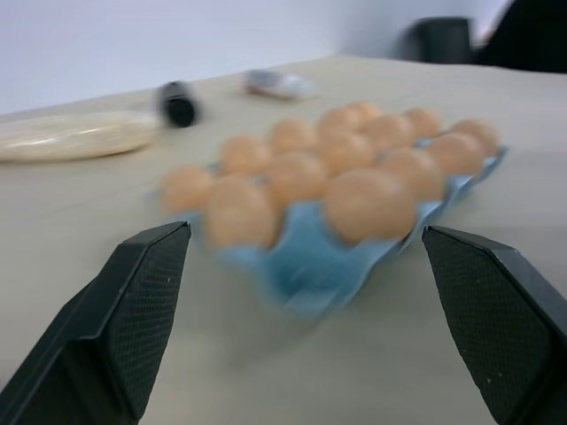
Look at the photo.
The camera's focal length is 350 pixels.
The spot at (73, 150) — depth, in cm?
36.8cm
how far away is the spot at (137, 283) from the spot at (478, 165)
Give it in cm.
22.8cm
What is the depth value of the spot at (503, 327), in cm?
6.7cm
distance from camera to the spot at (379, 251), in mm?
161mm
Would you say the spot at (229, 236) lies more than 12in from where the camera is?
no
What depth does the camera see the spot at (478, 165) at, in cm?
22.7cm
